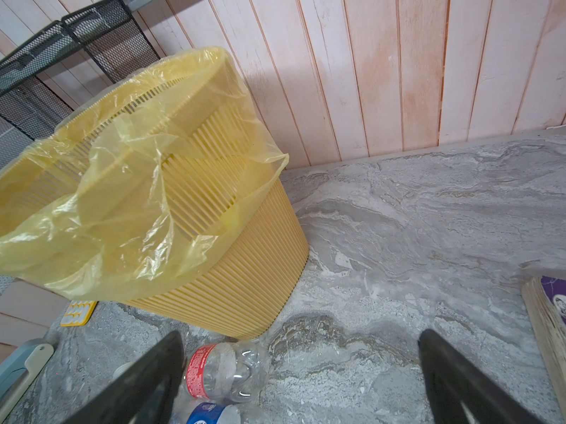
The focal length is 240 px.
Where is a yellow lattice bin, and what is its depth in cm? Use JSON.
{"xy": [140, 211], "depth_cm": 15.6}
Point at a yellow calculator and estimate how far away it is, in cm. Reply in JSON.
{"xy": [77, 315], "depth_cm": 53.1}
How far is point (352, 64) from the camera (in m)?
0.415
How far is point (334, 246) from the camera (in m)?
0.409
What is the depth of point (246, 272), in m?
0.283
